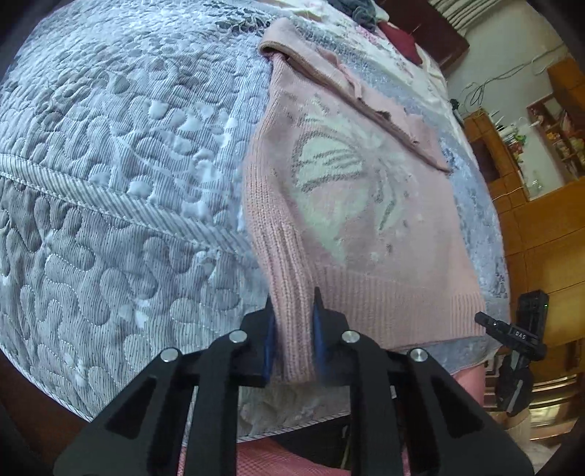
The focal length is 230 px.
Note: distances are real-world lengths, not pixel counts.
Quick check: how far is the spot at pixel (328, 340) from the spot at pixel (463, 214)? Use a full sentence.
A straight line from the spot at pixel (328, 340) to the spot at pixel (463, 214) would be 53.0cm long.
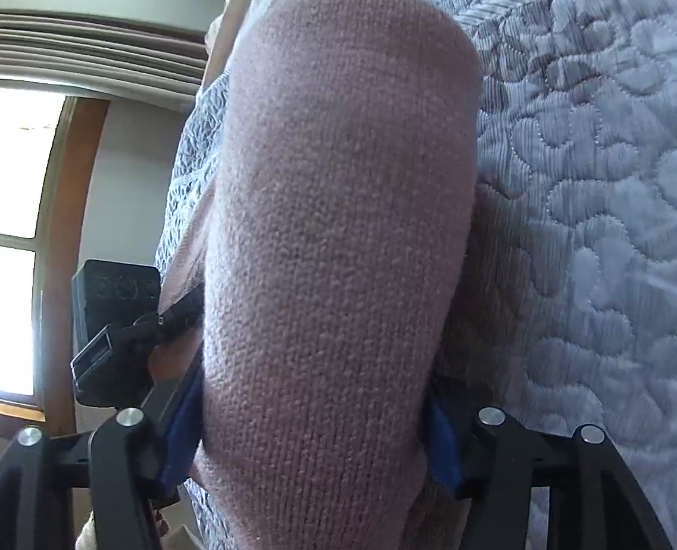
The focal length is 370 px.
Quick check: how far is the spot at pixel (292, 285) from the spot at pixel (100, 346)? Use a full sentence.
A straight line from the spot at pixel (292, 285) to the spot at pixel (100, 346) would be 18.3cm long.
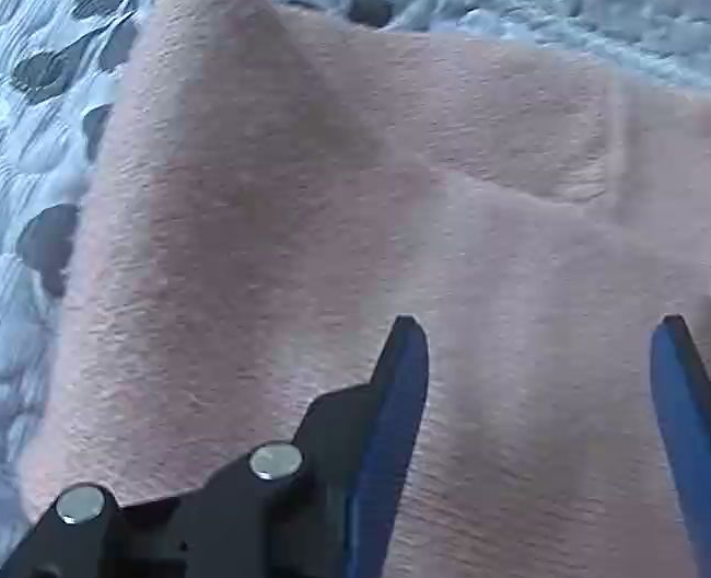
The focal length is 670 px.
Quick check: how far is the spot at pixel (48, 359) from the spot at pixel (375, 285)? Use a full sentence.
A straight line from the spot at pixel (48, 359) to the spot at pixel (375, 285) would be 9.2cm long.
